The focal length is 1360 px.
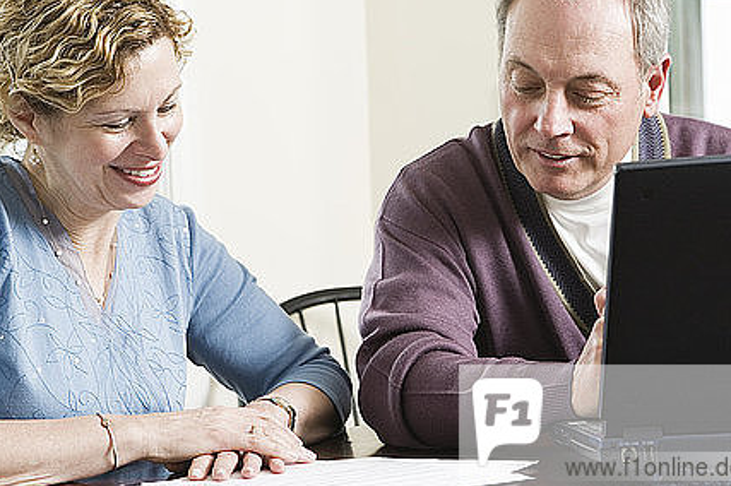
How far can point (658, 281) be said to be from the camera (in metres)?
1.16

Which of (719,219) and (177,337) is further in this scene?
(177,337)

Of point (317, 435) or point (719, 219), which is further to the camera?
point (317, 435)

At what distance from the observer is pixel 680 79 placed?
9.76ft

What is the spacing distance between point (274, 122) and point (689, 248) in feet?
6.91

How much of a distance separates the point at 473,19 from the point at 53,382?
186 cm

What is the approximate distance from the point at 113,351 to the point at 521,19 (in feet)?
2.14

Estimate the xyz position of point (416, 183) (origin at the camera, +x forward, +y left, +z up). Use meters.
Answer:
(1.82, -0.07, 0.08)

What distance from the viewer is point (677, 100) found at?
298cm

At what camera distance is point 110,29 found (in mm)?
1616

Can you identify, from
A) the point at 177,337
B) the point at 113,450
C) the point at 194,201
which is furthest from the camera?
the point at 194,201

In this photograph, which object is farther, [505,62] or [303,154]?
[303,154]

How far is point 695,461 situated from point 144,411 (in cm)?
73

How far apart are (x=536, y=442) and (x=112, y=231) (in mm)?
641

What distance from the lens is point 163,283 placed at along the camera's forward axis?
181 centimetres

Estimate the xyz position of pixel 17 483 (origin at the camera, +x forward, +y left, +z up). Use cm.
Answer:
(141, 36, -25)

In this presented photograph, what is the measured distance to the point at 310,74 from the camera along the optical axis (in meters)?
3.28

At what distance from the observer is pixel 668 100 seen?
117 inches

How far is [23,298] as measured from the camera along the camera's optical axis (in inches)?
63.7

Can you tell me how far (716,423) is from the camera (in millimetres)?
1197

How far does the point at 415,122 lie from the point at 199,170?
621mm

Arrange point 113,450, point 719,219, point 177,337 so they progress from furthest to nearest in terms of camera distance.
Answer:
1. point 177,337
2. point 113,450
3. point 719,219

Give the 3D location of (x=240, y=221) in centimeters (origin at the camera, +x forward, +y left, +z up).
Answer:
(308, 28, 5)
